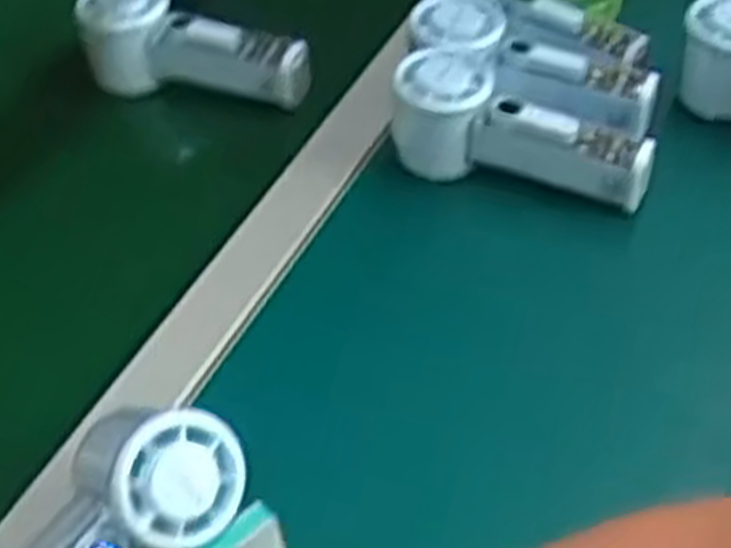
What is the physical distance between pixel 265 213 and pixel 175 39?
0.134 meters

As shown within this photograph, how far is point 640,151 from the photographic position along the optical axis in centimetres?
64.9

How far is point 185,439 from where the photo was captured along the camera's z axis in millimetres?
499

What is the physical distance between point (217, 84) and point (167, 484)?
0.361m

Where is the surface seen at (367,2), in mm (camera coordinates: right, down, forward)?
(3, -230, 1036)

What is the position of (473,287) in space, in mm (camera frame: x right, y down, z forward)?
(71, 9, 792)

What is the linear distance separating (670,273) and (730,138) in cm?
11.9

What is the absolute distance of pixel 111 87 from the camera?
0.829 metres

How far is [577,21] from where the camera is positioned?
73.0 centimetres

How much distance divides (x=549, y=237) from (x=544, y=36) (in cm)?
12.3

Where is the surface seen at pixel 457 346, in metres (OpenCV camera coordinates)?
(0.065, 0.051, 0.840)

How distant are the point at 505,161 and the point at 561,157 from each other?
0.034 metres

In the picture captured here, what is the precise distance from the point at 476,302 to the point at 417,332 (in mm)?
53

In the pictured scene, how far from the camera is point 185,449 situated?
49.9 cm

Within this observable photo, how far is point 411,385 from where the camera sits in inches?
34.30

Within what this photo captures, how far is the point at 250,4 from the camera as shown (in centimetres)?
110.0

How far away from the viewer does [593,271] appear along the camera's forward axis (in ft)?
2.582

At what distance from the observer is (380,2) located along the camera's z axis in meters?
1.029
